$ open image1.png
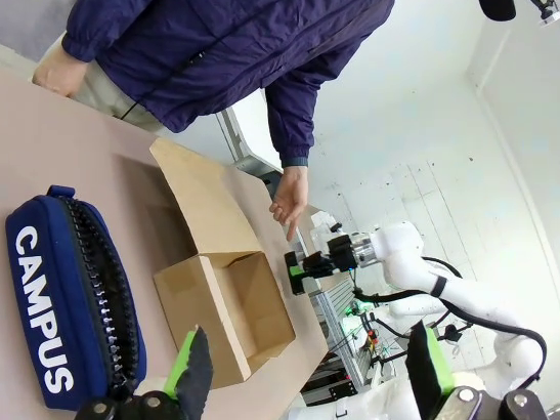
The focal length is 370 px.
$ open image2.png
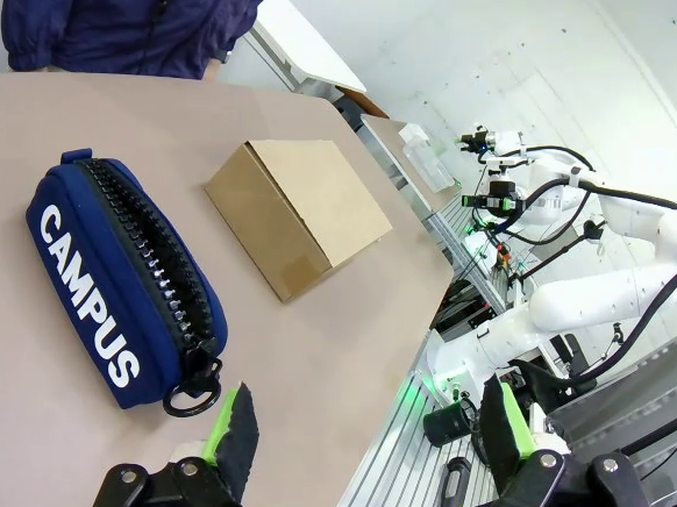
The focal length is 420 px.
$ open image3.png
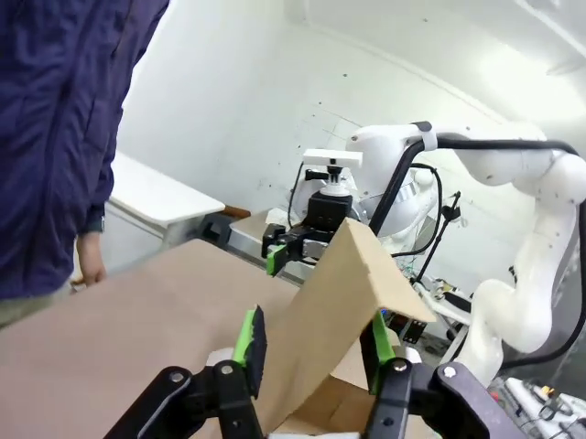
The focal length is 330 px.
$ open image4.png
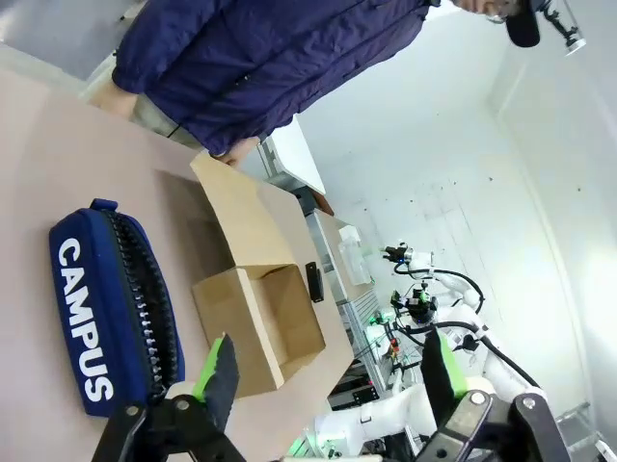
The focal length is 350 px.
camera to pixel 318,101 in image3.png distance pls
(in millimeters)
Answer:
3081 millimetres.
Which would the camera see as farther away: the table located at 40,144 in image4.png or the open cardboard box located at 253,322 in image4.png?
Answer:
The open cardboard box.
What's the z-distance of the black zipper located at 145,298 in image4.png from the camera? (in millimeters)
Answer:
280 millimetres.
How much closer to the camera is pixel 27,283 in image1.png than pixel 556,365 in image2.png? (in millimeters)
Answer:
1611 millimetres.
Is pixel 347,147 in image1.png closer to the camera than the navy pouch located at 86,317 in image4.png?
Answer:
No.
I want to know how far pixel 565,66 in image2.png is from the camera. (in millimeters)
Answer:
2770 millimetres.
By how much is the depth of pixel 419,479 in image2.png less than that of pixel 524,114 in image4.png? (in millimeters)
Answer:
1827 millimetres.
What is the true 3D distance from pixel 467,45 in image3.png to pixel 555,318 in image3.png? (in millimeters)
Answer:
2702 millimetres.
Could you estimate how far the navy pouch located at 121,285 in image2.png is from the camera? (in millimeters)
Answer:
263 millimetres.
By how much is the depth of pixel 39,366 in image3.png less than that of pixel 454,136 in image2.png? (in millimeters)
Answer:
3007 millimetres.
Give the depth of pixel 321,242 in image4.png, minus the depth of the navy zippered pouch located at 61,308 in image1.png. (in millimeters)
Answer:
1778 millimetres.
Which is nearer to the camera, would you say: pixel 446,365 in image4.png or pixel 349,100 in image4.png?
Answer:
Pixel 446,365 in image4.png.
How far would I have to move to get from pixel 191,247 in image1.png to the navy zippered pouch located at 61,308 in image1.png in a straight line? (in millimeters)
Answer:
378 millimetres.
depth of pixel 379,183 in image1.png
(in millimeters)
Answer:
3438 millimetres.
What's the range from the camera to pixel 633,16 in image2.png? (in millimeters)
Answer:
2156 millimetres.
